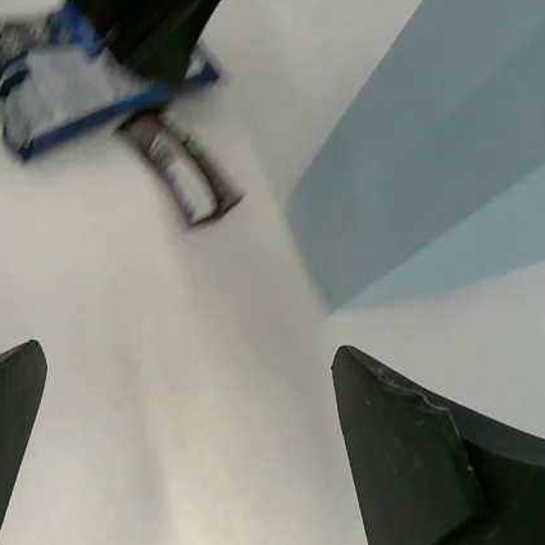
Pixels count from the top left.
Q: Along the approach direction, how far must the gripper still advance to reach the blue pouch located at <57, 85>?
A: 12.7 inches
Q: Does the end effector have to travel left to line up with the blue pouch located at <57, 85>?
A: yes
